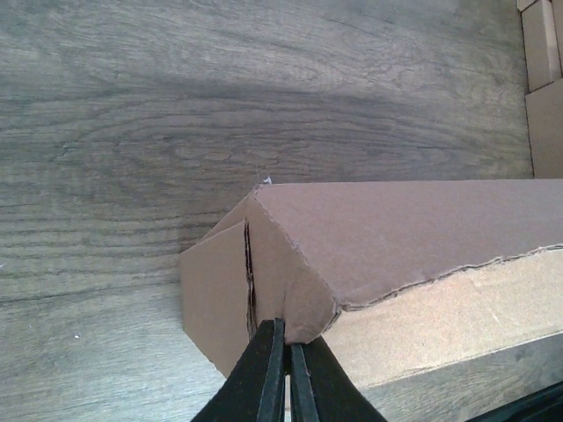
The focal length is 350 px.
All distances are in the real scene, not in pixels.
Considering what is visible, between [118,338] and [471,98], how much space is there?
0.479 metres

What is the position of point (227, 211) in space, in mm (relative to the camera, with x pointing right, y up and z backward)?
(-49, 2, -295)

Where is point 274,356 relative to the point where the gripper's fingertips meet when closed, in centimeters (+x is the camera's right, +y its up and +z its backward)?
(-0.3, 0.6, 2.5)

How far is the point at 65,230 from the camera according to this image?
0.245 metres

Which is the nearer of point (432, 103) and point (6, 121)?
point (6, 121)

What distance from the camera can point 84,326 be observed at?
0.787 ft

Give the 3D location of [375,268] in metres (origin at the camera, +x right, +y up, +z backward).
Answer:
(0.021, -0.013, -0.080)

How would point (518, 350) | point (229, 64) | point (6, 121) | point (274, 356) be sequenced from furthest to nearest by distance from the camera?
point (518, 350) → point (229, 64) → point (6, 121) → point (274, 356)

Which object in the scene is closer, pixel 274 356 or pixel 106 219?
pixel 274 356

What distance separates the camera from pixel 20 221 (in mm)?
235

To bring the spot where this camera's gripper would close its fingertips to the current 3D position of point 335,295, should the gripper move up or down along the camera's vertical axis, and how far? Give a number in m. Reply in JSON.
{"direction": "up", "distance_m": 0.018}

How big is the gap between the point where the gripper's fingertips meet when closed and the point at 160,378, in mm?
204

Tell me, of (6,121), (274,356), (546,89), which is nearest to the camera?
(274,356)

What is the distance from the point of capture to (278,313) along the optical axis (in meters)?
0.095

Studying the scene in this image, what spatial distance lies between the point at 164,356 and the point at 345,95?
0.981 ft

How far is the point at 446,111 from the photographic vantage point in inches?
16.63

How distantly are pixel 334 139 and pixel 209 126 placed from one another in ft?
0.414

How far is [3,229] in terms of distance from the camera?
23.1 cm

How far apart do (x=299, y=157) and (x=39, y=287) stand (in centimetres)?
23.1

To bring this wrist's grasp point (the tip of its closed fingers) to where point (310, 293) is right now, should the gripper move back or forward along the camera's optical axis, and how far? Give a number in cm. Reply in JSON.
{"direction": "back", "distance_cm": 1.7}

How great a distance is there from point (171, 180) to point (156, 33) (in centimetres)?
13.0

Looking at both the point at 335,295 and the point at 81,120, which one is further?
the point at 81,120

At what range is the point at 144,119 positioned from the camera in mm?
279

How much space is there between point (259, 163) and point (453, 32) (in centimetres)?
34.6

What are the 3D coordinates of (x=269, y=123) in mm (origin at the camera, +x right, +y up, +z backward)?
(-15, 85, -323)

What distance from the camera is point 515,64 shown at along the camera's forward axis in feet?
1.630

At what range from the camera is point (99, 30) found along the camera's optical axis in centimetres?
27.6
